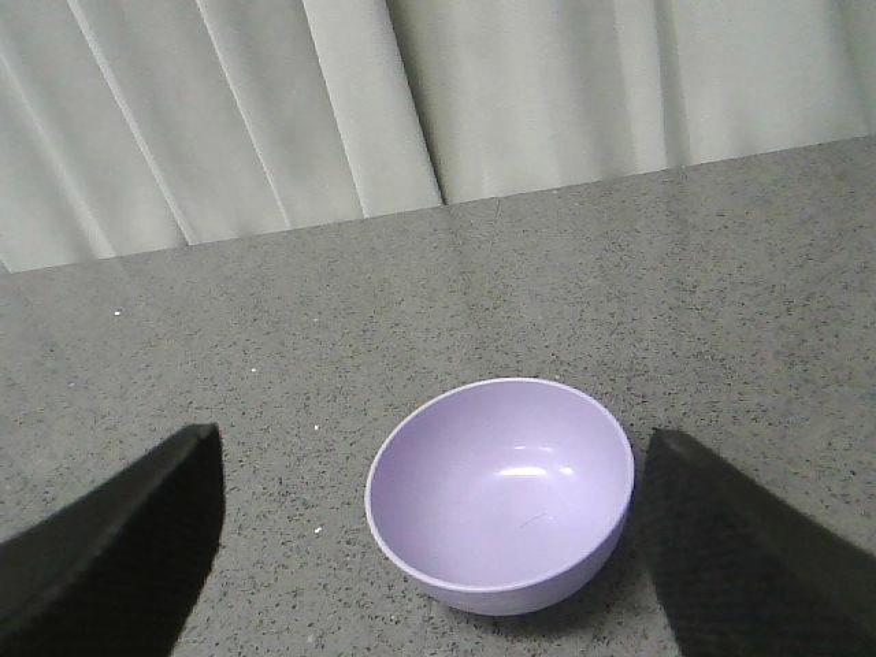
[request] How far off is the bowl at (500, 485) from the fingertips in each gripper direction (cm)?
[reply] right 3.8, down 15.8 and forward 21.6
